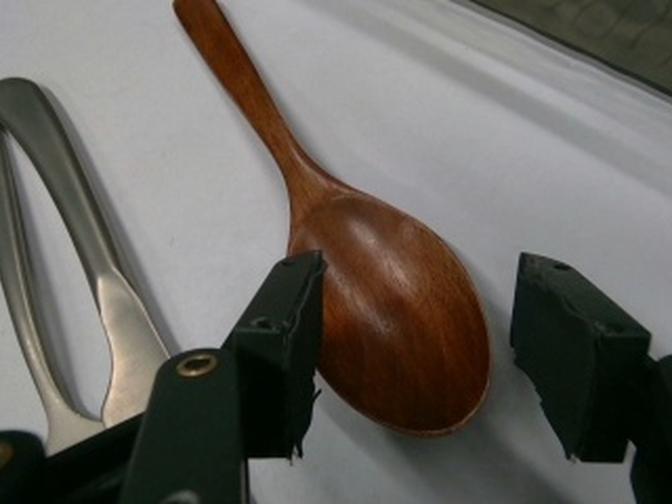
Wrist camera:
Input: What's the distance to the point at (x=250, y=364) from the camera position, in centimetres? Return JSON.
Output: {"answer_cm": 6.8}
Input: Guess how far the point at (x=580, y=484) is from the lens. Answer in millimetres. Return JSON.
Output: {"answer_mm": 92}
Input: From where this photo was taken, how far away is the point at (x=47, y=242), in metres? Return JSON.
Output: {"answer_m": 0.147}
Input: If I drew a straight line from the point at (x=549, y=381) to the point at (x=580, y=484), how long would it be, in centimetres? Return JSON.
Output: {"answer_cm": 3.5}
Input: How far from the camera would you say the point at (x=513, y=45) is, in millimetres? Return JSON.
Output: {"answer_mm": 148}
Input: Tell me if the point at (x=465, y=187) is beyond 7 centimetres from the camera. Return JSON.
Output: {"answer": true}
